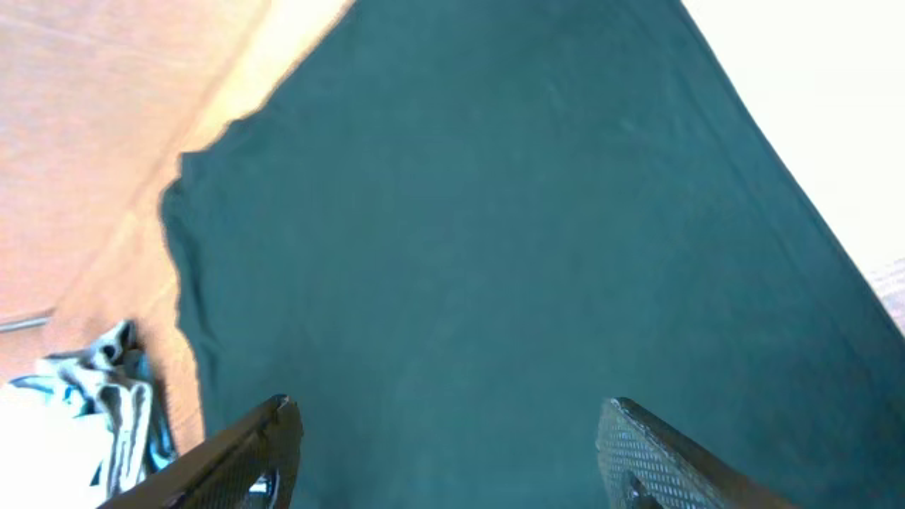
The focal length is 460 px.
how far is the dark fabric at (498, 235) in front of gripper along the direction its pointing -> Something like 24.3 centimeters.
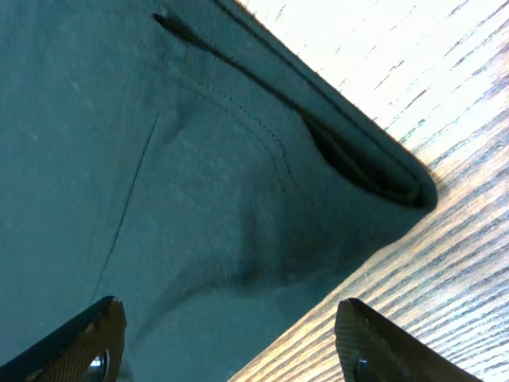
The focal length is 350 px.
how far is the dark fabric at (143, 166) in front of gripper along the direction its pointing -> Something like 9.7 centimeters.
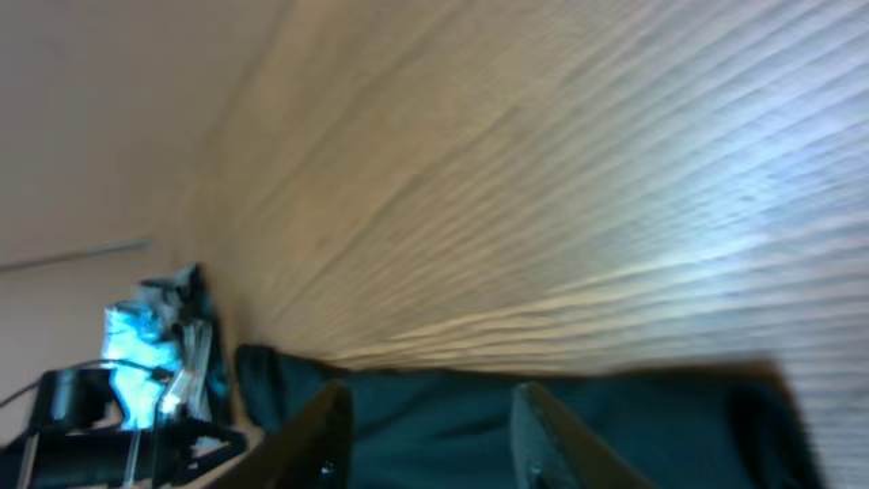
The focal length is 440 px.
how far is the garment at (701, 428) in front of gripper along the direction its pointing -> Something like 8.9 centimeters.
